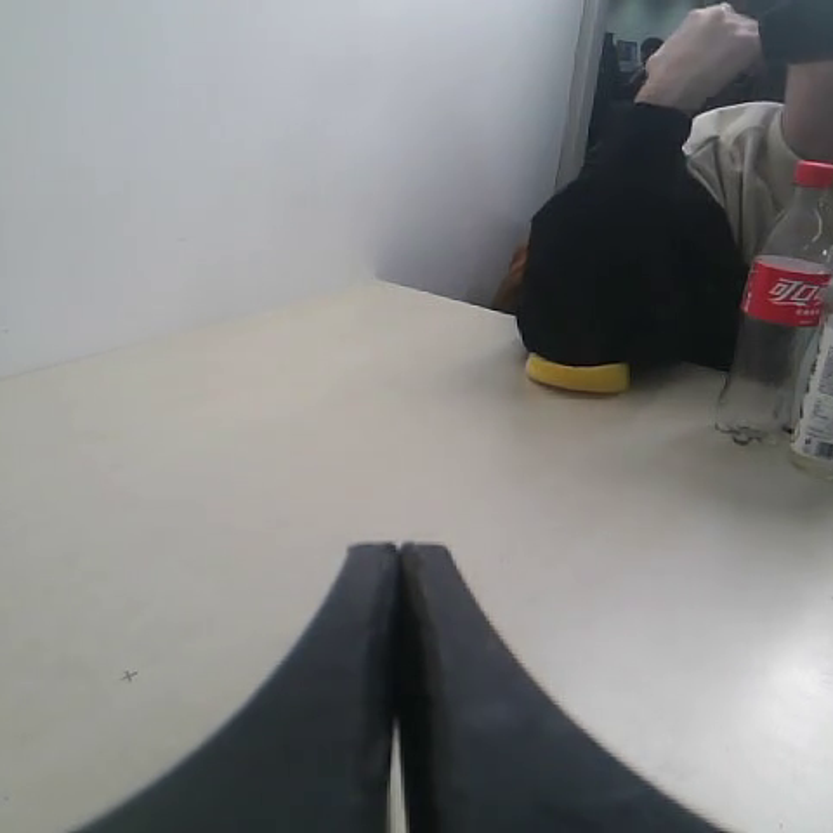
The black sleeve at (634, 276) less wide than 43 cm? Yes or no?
Yes.
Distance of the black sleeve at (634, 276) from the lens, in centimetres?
80.9 cm, roughly.
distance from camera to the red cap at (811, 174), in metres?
Approximately 0.667 m.
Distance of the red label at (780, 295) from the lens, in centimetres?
Approximately 67.6 cm.
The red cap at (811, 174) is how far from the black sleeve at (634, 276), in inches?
Best guess: 7.2 in.
